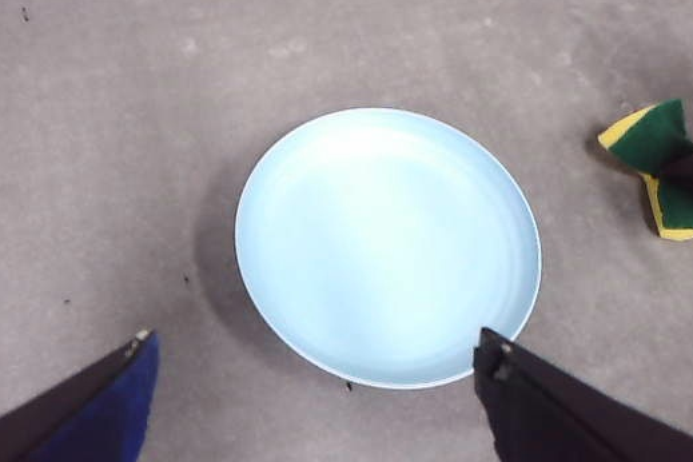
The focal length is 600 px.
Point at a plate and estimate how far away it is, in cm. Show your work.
Pixel: (387, 247)
Edges: (234, 249), (541, 249)
Size in pixels = 541 − 234 = 307 px
Actual size ≈ 20.3 cm
Distance = focal length × actual size / size in pixels = 600 × 20.3 / 307 = 39.7 cm
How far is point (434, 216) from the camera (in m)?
0.429
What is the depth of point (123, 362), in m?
0.112
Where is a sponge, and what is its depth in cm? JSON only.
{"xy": [654, 162], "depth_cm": 45.1}
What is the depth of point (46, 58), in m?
0.466
